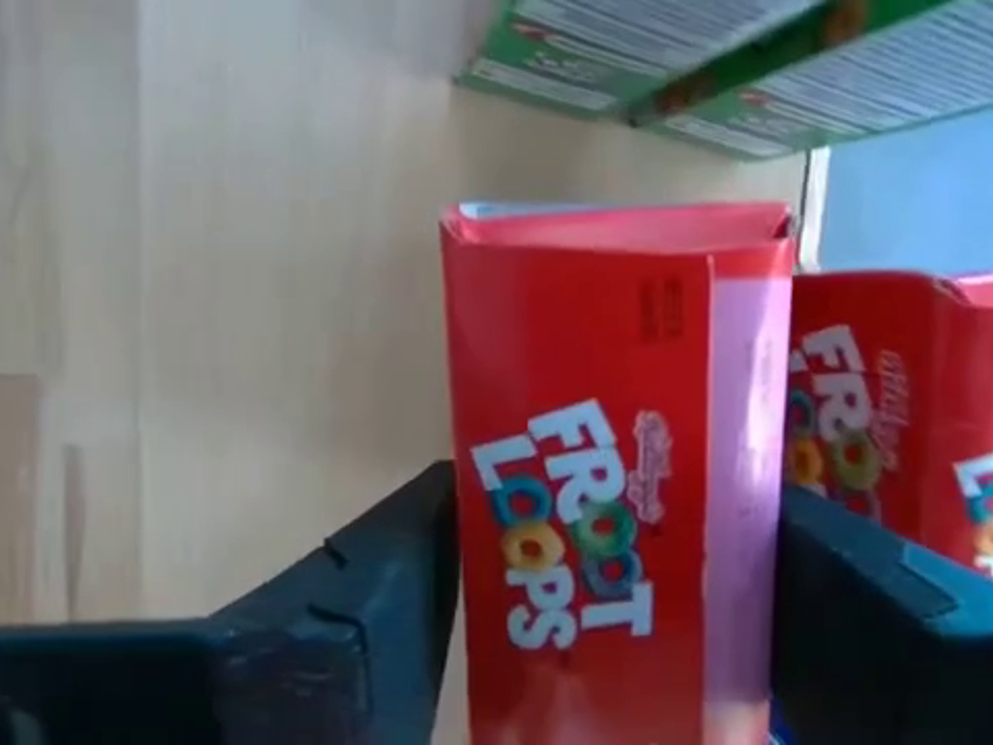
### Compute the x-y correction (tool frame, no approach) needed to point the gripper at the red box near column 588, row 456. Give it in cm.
left 0.5, then up 2.2

